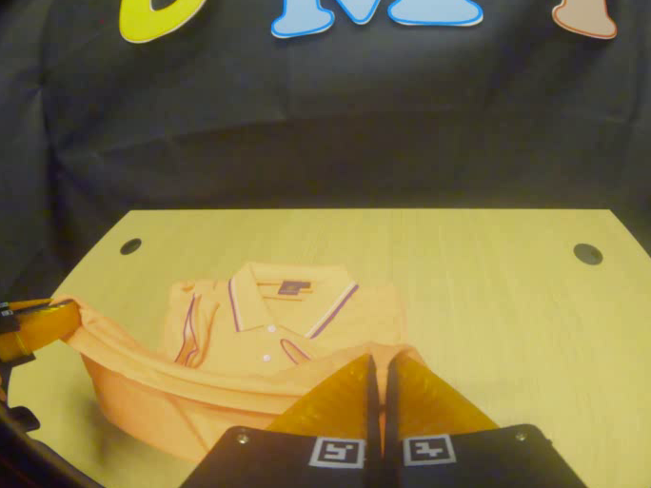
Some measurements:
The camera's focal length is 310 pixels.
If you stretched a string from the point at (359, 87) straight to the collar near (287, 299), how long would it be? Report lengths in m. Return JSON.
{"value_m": 0.378}
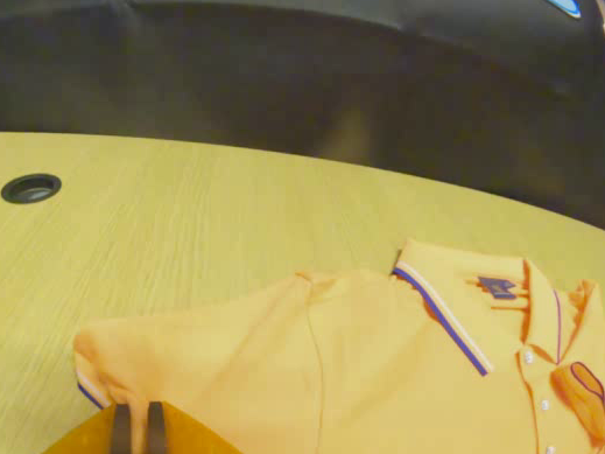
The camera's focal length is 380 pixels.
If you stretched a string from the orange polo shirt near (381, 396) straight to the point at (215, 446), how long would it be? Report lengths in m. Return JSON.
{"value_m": 0.104}
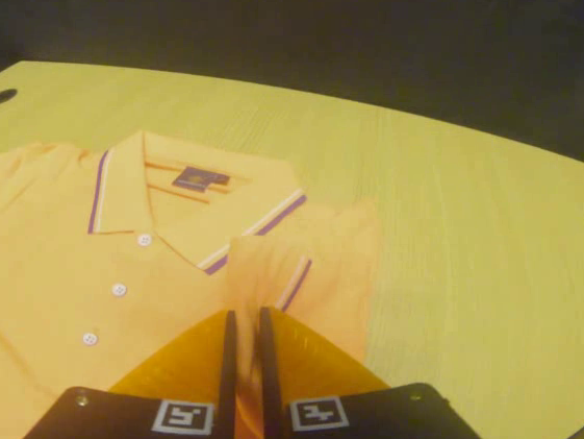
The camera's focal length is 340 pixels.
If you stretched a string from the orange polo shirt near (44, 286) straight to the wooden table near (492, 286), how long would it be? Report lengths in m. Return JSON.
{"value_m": 0.308}
